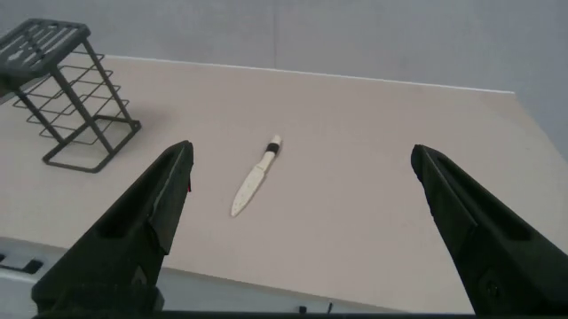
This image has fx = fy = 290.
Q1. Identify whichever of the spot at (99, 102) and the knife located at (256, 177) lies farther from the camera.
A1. The spot at (99, 102).

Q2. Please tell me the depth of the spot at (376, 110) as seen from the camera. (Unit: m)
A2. 0.709 m.

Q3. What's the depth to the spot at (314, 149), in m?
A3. 0.603 m.

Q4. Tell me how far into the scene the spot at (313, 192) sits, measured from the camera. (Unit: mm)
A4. 524 mm.

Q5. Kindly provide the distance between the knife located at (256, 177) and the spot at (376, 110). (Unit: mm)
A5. 362 mm.

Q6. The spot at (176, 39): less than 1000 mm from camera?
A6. Yep.

